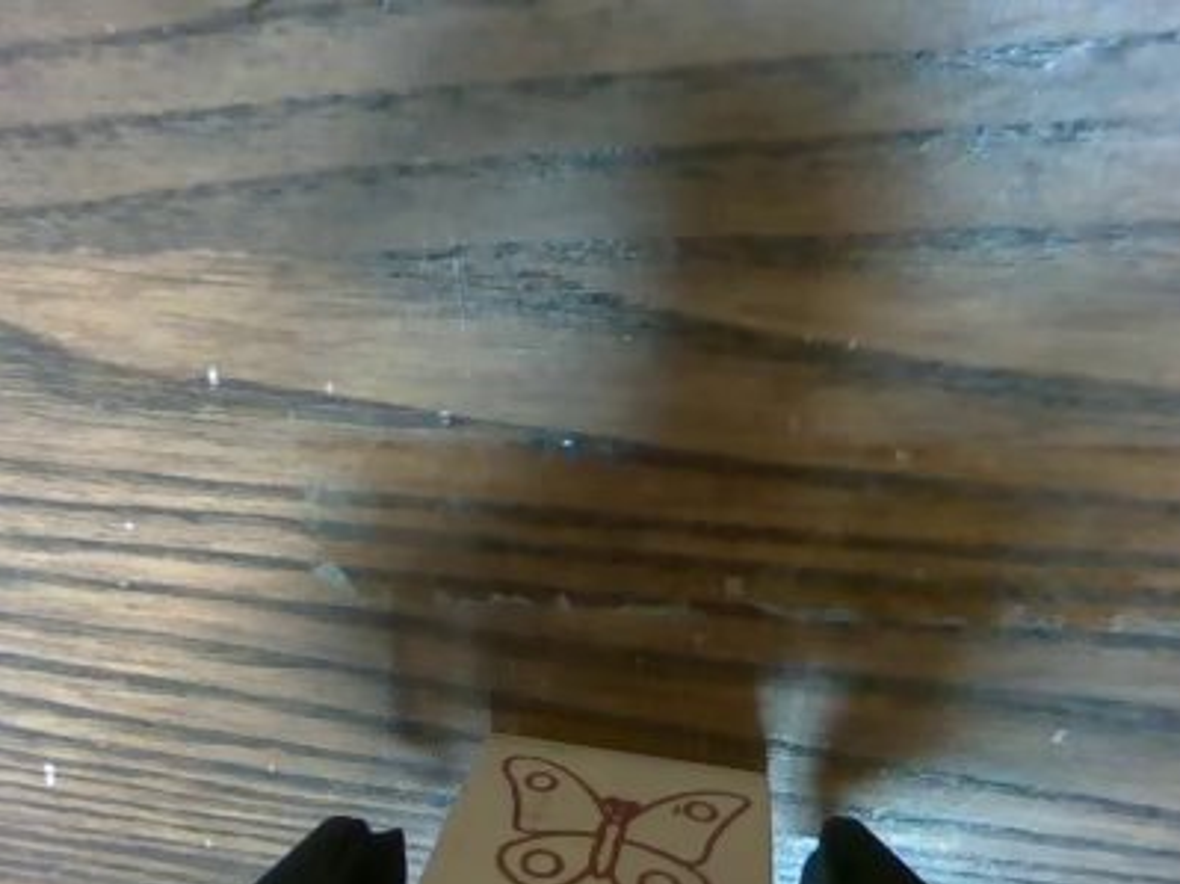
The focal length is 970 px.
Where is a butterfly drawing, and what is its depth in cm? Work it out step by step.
Position in the image: (595, 838)
Opposite edges: (511, 819), (709, 856)
Apparent size = sqrt((709 - 511)^2 + (856 - 819)^2) = 201 px
Actual size: about 1.9 cm
Depth = focal length * actual size / apparent size = 970 * 1.9 / 201 = 9.2 cm
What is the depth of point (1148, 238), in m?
0.078
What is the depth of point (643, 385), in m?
0.089
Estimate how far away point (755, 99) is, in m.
0.079
